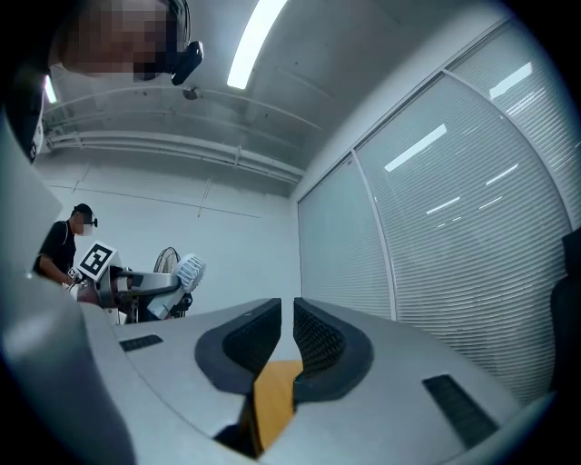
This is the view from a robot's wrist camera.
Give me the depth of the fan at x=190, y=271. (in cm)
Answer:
20 centimetres
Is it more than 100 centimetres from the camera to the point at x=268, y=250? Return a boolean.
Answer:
true
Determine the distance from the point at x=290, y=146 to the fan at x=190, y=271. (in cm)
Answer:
243 centimetres
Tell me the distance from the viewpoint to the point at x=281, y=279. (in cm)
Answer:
179 centimetres
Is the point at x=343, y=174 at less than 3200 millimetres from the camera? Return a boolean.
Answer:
true
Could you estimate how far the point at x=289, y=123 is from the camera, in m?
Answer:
2.05 metres
